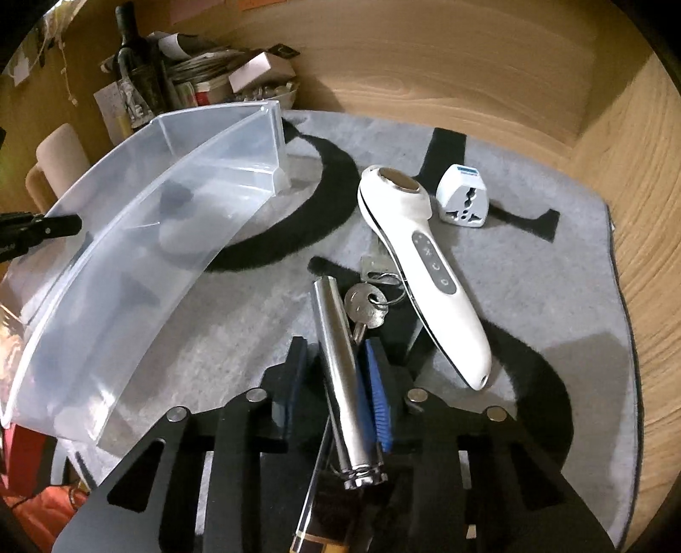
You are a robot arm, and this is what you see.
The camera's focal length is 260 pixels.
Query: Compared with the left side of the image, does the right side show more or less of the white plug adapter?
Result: More.
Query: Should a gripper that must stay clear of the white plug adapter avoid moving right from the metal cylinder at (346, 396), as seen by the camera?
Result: Yes.
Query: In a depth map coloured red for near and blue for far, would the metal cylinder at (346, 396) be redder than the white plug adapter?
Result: Yes.
